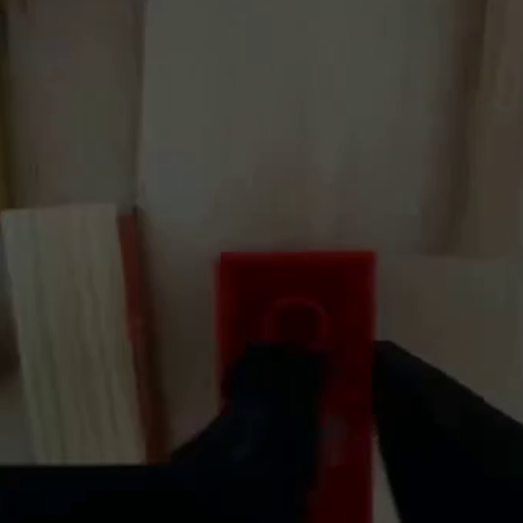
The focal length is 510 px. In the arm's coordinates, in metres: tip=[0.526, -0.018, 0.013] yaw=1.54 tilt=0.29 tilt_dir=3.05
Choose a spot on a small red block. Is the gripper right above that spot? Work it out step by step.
Small red block: at (296, 309)
Where the gripper would land: (345, 359)
Error right in the image ≈ -0.010 m
Error up in the image ≈ 0.013 m
Image right, in the arm's axes = (cos(yaw), sin(yaw)) = (cos(1.54), sin(1.54)) = (0.031, 1.000)
Image up, in the arm's axes = (-sin(yaw), cos(yaw)) = (-1.000, 0.031)
Move = error right × image right + error up × image up = -0.010 × (0.031, 1.000) + 0.013 × (-1.000, 0.031) = (-0.013, -0.010) m
Goal = tip + move = (0.526, -0.018) + (-0.013, -0.010) = (0.513, -0.028) m
Length of the move = √((-0.013)² + (-0.010)²) = 0.016 m
Lined up (within 0.02 m)? 0.016 < 0.02, so yes
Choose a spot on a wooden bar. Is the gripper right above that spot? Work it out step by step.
Wooden bar: at (71, 328)
Where the gripper would land: (345, 359)
Error right in the image ≈ -0.057 m
Error up in the image ≈ 0.008 m
Image right, in the arm's axes = (cos(yaw), sin(yaw)) = (cos(1.54), sin(1.54)) = (0.031, 1.000)
Image up, in the arm's axes = (-sin(yaw), cos(yaw)) = (-1.000, 0.031)
Move = error right × image right + error up × image up = -0.057 × (0.031, 1.000) + 0.008 × (-1.000, 0.031) = (-0.010, -0.057) m
Goal = tip + move = (0.526, -0.018) + (-0.010, -0.057) = (0.516, -0.075) m
Length of the move = √((-0.010)² + (-0.057)²) = 0.058 m
Lined up (within 0.02 m)? 0.058 ≥ 0.02, so no
